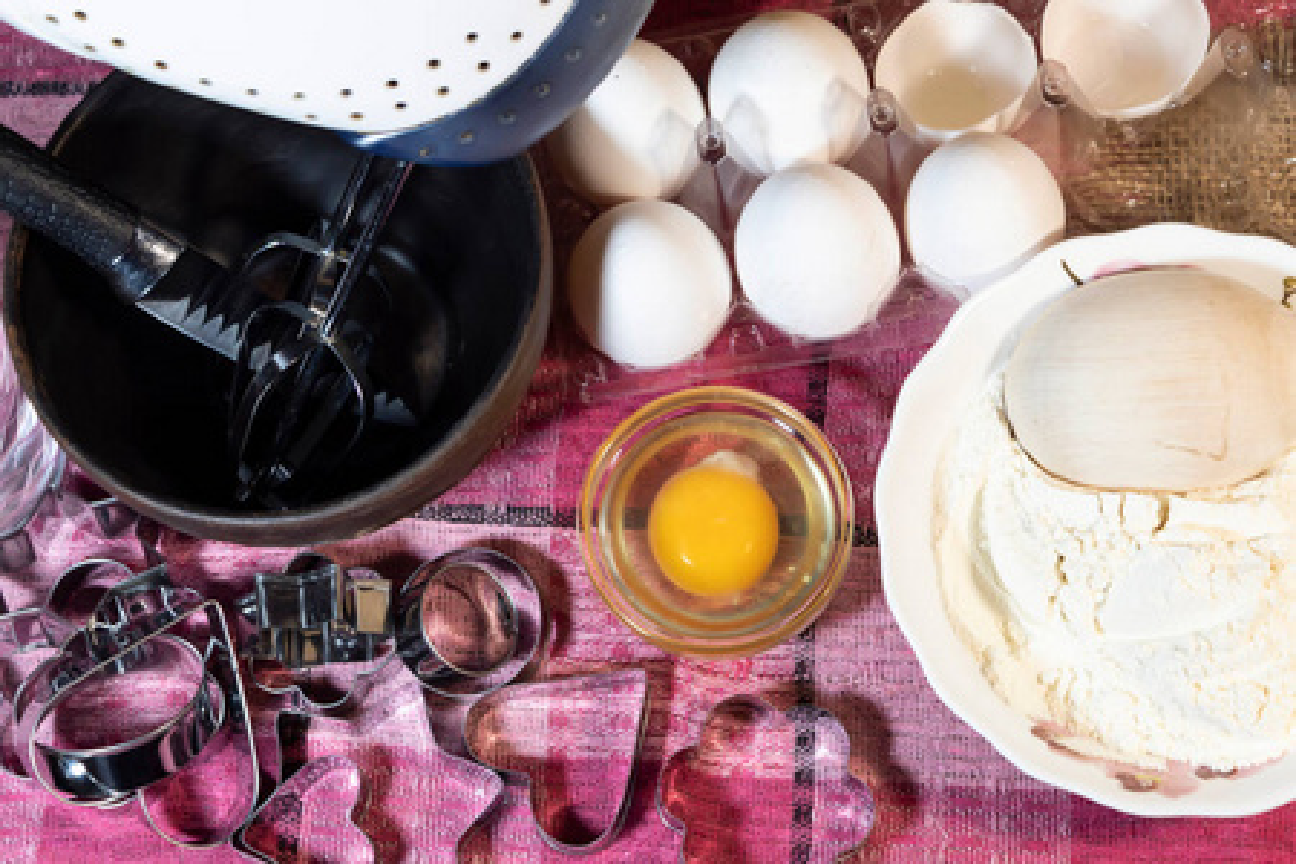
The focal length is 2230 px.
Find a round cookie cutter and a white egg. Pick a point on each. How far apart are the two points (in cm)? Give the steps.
Round cookie cutter: pixel (468, 623), depth ≈ 61.9 cm
White egg: pixel (816, 252), depth ≈ 58.2 cm
Offset in the image plane ≈ 13.7 cm
Depth offset = 61.9 - 58.2 = 3.7 cm
Total distance = √(offset in the image plane² + depth offset²) = √(13.7² + 3.7²) = 14.2 cm
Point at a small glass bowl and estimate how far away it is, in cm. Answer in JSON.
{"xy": [784, 482], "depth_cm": 62.0}
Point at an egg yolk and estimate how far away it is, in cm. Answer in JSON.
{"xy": [712, 531], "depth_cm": 60.2}
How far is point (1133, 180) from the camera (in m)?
0.617
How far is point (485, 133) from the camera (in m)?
0.506
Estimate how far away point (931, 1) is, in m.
0.620
